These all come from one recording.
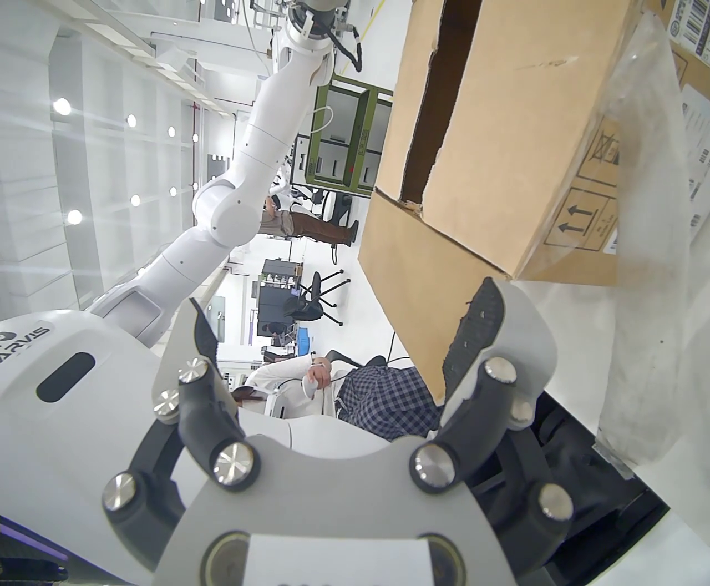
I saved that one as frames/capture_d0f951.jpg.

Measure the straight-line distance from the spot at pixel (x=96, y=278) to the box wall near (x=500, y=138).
I get 601 cm.
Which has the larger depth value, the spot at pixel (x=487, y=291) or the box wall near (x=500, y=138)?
The box wall near (x=500, y=138) sits farther back.
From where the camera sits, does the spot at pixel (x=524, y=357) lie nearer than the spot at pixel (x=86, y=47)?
Yes.
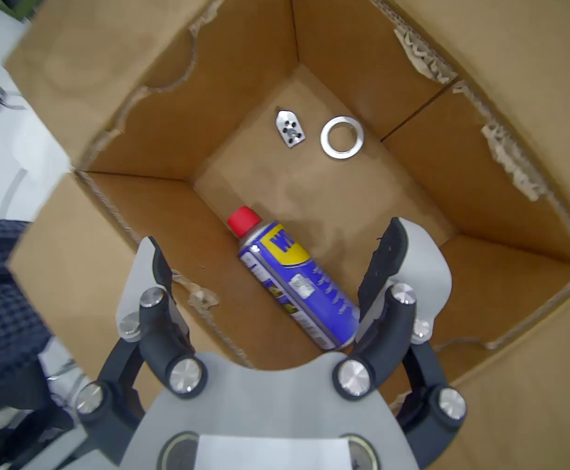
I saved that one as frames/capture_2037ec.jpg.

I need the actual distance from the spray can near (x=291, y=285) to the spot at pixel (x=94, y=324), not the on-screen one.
The distance is about 18 cm.
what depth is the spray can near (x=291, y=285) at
The spray can near (x=291, y=285) sits about 24 cm away.
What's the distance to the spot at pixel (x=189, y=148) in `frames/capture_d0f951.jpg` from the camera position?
Its depth is about 609 cm.
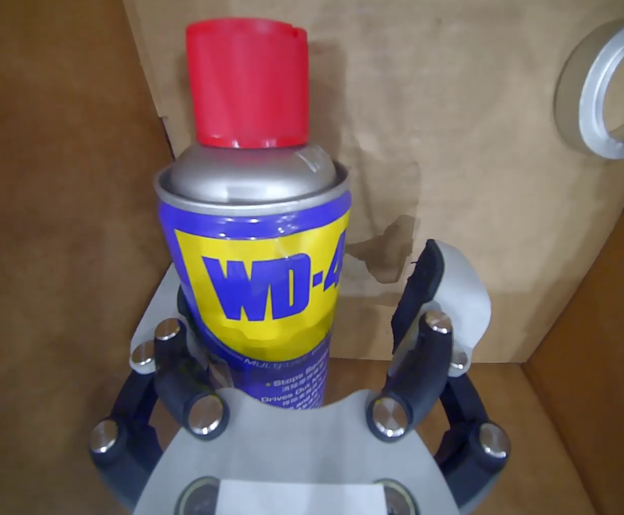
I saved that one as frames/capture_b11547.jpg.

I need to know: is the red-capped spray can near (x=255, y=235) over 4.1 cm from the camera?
Yes.
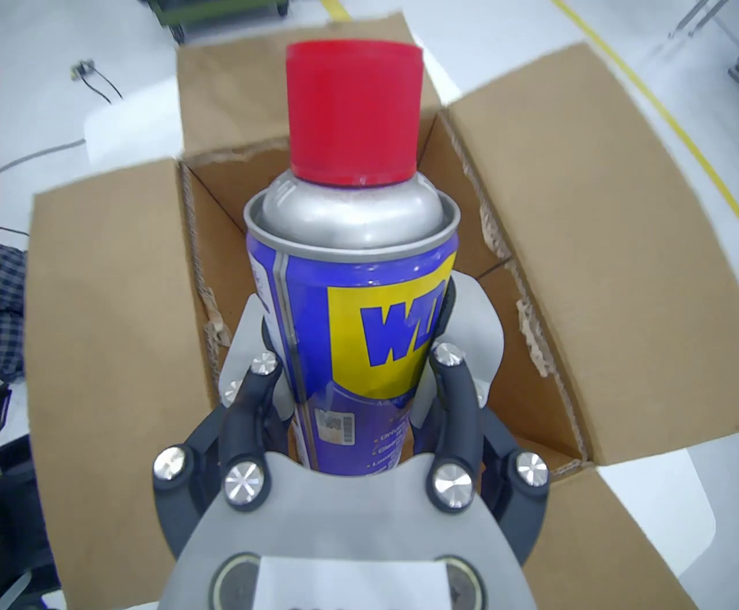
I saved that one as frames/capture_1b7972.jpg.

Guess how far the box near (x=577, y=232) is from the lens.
I'd say 19 cm.
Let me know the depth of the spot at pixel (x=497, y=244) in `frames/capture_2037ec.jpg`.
I'd estimate 21 cm.
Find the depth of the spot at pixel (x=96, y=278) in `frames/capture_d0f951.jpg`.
Roughly 430 cm.
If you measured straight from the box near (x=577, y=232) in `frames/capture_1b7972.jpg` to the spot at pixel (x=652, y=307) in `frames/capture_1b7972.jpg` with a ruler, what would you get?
It comes to 7 cm.
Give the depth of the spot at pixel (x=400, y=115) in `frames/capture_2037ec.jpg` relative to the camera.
I'd say 19 cm.
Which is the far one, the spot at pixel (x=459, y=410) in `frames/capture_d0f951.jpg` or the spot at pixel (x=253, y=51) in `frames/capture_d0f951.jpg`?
I'd go with the spot at pixel (x=253, y=51) in `frames/capture_d0f951.jpg`.
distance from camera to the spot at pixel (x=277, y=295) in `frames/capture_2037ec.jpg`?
25 cm or so.
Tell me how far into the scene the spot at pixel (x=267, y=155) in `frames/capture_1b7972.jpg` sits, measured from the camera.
24 cm, roughly.
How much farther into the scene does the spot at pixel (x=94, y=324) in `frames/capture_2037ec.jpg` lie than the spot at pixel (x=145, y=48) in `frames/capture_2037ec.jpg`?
My estimate is 4 cm.
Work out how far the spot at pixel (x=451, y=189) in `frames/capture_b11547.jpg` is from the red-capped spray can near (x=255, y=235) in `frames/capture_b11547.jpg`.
About 9 cm, straight-line.
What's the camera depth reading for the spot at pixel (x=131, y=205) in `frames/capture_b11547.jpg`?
It's roughly 9 cm from the lens.
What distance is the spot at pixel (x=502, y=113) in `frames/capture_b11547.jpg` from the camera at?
Close to 9 cm.
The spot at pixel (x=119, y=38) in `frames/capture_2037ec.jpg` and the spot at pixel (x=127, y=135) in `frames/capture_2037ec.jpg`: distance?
Somewhere around 7 cm.
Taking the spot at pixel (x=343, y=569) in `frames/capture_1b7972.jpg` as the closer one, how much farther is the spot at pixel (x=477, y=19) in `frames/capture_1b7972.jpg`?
150 cm, approximately.
